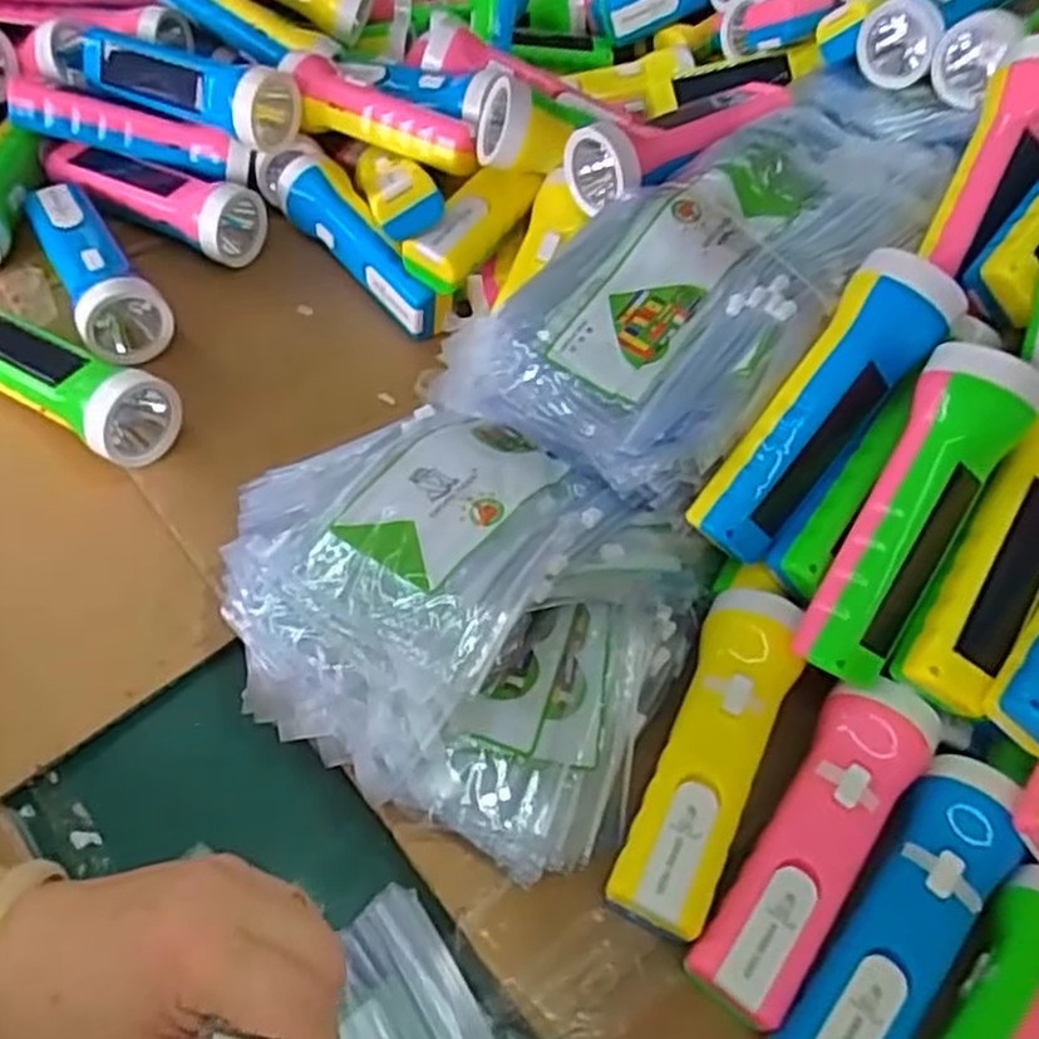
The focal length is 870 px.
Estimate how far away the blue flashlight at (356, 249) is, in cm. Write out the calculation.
Edge pixels: (264, 156), (442, 325)
Real size ≈ 17.4 cm
Apparent size = √((442 − 264)² + (325 − 156)²) = 245 px
Depth = focal length × real size / apparent size = 870 × 17.4 / 245 = 61.8 cm
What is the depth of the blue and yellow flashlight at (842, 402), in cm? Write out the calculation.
Edge pixels: (934, 264), (705, 537)
Real size ≈ 17.4 cm
Apparent size = √((934 − 705)² + (537 − 264)²) = 356 px
Depth = focal length × real size / apparent size = 870 × 17.4 / 356 = 42.5 cm
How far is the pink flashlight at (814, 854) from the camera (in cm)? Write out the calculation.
Edge pixels: (904, 685), (730, 1005)
Real size ≈ 16.3 cm
Apparent size = √((904 − 730)² + (1005 − 685)²) = 364 px
Depth = focal length × real size / apparent size = 870 × 16.3 / 364 = 39.0 cm
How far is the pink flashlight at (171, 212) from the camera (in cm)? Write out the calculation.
Edge pixels: (55, 145), (265, 245)
Real size ≈ 16.7 cm
Apparent size = √((265 − 55)² + (245 − 145)²) = 233 px
Depth = focal length × real size / apparent size = 870 × 16.7 / 233 = 62.4 cm
